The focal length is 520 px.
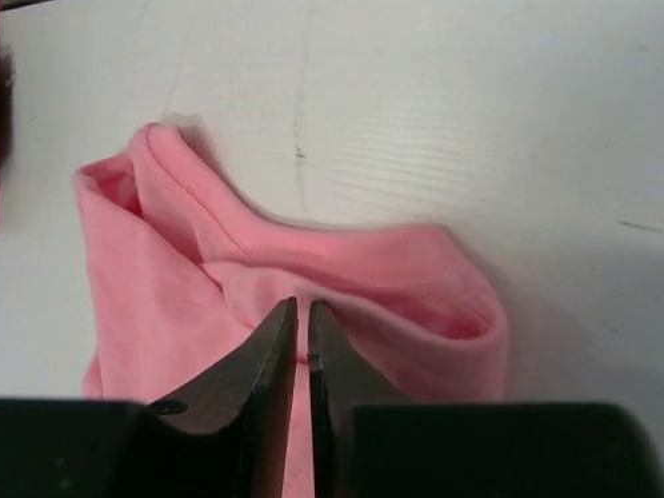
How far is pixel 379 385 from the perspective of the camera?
0.088 m

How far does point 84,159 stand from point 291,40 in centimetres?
20.0

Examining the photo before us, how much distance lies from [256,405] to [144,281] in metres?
0.156

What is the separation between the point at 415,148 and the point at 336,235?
3.5 centimetres

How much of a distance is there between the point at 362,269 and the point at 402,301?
16 millimetres

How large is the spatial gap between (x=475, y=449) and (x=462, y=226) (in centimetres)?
10.1

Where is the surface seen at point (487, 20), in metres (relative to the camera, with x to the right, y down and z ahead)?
(0.036, -0.053, 0.122)

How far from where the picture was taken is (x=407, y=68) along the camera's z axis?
0.456ft

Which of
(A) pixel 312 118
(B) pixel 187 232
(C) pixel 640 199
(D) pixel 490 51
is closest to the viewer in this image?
(C) pixel 640 199

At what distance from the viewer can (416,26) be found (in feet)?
0.448

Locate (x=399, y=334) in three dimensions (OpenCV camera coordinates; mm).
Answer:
(17, 22, 136)

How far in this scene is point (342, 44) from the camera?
0.156 meters

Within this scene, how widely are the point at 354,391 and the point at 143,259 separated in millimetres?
159

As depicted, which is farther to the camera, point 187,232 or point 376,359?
point 187,232

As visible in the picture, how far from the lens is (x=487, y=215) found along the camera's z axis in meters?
0.124

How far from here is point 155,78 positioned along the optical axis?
0.243m

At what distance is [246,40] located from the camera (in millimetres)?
190

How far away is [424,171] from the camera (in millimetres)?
137

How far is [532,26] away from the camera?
0.114 m

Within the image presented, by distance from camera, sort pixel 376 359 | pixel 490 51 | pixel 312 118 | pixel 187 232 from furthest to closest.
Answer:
pixel 187 232, pixel 312 118, pixel 376 359, pixel 490 51

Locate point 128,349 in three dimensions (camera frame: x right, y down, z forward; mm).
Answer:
(-93, 46, 237)

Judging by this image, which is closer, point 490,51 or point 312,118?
point 490,51

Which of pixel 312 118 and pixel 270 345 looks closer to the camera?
pixel 270 345
